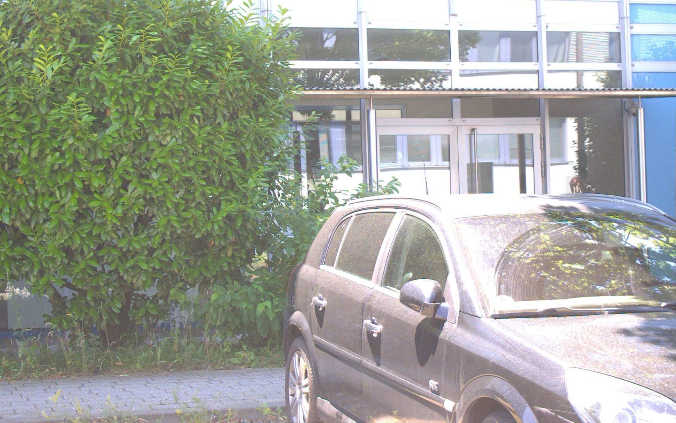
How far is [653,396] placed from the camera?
4015 mm

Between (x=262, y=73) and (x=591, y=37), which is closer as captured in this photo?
(x=262, y=73)

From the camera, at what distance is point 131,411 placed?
7932mm

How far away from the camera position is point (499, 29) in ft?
49.7

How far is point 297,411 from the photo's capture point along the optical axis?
7.42 m

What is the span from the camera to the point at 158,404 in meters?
8.22

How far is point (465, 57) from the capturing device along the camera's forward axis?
15.0 metres

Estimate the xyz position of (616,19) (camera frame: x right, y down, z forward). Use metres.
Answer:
(3.64, -2.41, 15.62)

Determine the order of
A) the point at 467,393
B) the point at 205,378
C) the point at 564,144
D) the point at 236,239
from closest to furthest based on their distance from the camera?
the point at 467,393
the point at 205,378
the point at 236,239
the point at 564,144

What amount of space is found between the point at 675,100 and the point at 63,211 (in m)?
9.32

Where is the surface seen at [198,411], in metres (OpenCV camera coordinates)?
(-0.90, 1.33, 7.89)

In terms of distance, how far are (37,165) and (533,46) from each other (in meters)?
9.16

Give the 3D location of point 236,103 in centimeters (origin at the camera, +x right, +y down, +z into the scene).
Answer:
(-83, -86, 1003)

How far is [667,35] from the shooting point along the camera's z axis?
51.8 ft

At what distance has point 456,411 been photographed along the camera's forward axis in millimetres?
5002

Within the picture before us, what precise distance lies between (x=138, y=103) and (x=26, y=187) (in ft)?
3.55

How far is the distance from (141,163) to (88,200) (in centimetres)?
52

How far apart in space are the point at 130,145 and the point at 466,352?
16.9 ft

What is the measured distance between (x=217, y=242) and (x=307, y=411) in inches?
123

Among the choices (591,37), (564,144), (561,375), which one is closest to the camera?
(561,375)

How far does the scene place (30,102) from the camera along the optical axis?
930 centimetres

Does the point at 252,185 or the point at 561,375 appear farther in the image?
the point at 252,185

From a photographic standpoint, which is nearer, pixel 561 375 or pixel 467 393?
pixel 561 375
